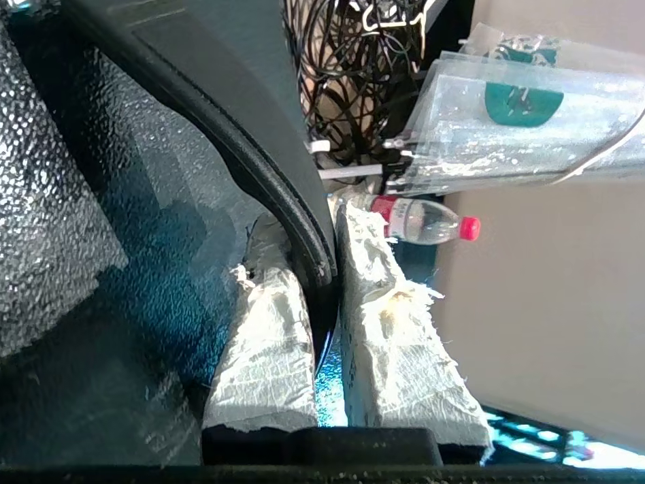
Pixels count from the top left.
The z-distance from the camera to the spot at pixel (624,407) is 711 millimetres.
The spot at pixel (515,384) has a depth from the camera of 782 millimetres.
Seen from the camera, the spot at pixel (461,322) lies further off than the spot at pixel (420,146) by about 272 millimetres.
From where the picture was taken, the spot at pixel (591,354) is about 723 millimetres away.
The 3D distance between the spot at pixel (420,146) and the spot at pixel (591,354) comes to 451 millimetres.
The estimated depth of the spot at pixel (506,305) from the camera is 780 millimetres.
